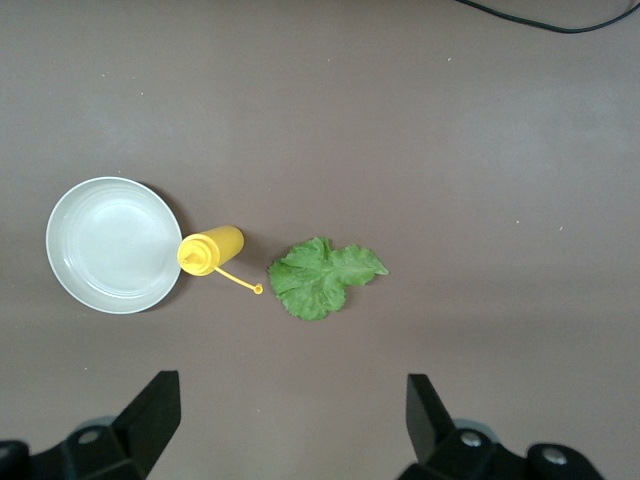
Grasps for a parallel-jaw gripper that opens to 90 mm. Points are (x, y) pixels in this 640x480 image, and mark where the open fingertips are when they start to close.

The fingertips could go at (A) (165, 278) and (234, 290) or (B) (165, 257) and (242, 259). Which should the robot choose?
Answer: B

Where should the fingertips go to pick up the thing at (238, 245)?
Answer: [[197, 225], [211, 280]]

